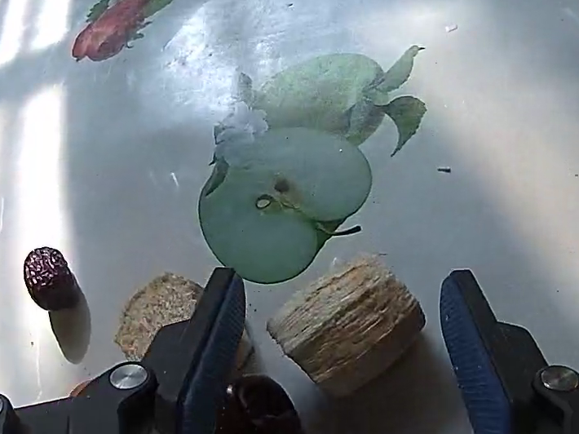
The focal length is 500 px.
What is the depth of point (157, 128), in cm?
20.0
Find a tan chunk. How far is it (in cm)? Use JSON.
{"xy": [357, 318], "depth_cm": 10.5}
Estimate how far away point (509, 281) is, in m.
0.123
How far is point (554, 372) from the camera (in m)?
0.076
